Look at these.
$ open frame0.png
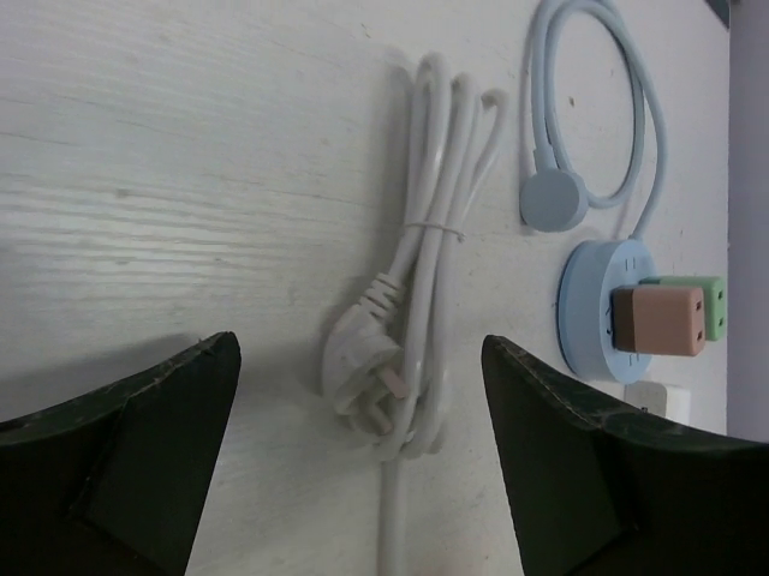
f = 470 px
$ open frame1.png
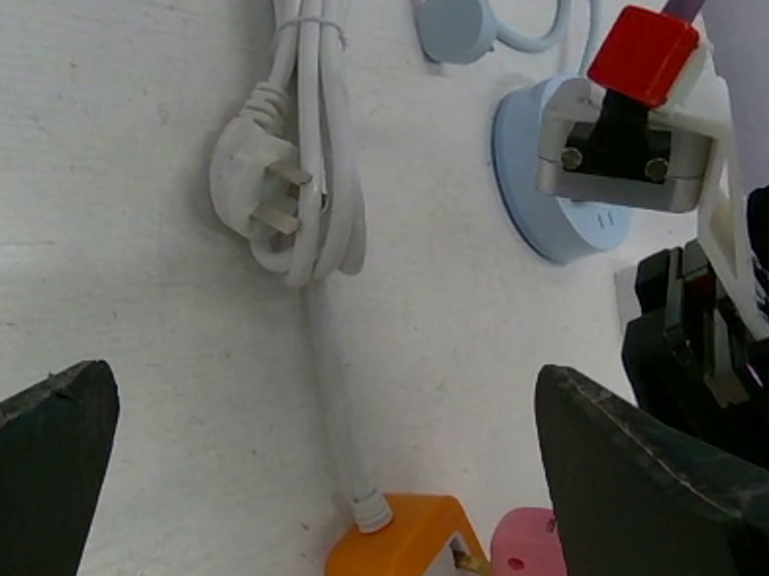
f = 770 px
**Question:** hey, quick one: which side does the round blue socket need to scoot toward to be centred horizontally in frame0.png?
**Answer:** left

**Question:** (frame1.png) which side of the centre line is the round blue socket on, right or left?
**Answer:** right

